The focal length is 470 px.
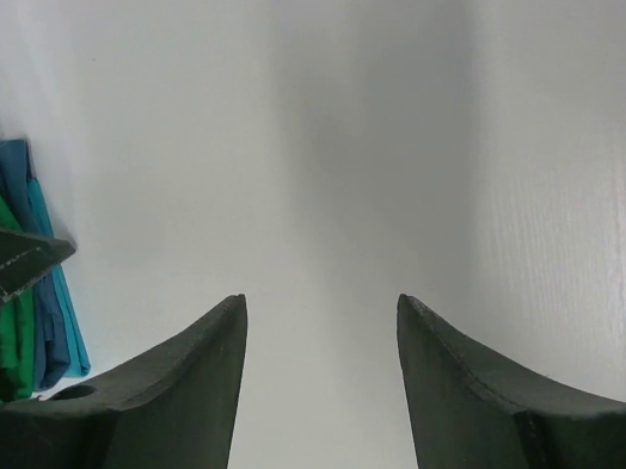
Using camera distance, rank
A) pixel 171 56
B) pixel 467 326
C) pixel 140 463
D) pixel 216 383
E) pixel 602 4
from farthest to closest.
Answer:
pixel 171 56 > pixel 467 326 > pixel 602 4 > pixel 216 383 > pixel 140 463

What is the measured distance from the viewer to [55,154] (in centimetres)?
42.9

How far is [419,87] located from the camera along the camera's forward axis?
0.270 m

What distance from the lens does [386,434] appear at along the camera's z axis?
323 mm

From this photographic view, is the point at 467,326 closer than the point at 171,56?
Yes

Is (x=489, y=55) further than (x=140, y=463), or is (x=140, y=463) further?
(x=489, y=55)

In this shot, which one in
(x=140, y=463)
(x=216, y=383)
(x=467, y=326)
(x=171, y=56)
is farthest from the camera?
(x=171, y=56)

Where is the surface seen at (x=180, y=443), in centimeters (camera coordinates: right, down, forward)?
(-2.3, 3.6, 8.0)

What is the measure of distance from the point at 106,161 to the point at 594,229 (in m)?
0.367

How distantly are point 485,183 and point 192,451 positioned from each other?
0.225m

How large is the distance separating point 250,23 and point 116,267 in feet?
0.794

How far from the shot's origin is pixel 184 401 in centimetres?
8.2

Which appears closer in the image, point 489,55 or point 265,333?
point 489,55

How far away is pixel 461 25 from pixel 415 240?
0.124 meters

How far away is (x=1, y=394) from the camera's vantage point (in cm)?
39.6

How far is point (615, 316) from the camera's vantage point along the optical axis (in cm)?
24.6

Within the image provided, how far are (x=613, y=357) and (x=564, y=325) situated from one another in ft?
0.099

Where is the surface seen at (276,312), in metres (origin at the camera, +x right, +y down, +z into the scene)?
(-0.027, 0.058, 0.347)

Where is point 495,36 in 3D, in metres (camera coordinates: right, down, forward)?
(0.097, -0.105, 0.247)

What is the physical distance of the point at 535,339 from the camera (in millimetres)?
266

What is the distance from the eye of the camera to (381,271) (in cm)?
30.3

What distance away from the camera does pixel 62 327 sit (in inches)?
17.04

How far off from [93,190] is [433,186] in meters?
0.300
